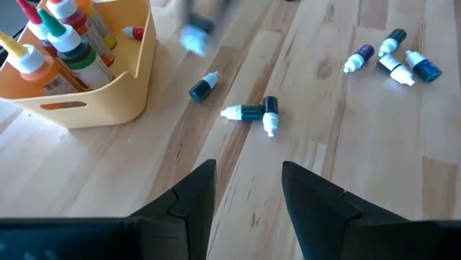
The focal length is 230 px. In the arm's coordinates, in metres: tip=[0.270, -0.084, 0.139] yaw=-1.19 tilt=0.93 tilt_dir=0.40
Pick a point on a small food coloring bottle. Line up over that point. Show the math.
Small food coloring bottle: at (423, 67)
Going straight down, the gripper lands at: (246, 232)
Offset right in the image ≈ 0.220 m
Offset up in the image ≈ 0.177 m
Image right, in the arm's axes = (cos(yaw), sin(yaw)) = (cos(-1.19), sin(-1.19)) = (0.372, -0.928)
Image up, in the arm's axes = (-sin(yaw), cos(yaw)) = (0.928, 0.372)
Move = offset right × image right + offset up × image up = 0.220 × (0.372, -0.928) + 0.177 × (0.928, 0.372) = (0.246, -0.138) m
New position = tip + move = (0.270, -0.084) + (0.246, -0.138) = (0.516, -0.222) m
Length of the move = √(0.246² + (-0.138)²) = 0.282 m
Lined up already (within 0.02 m)? 0.282 ≥ 0.02, so no
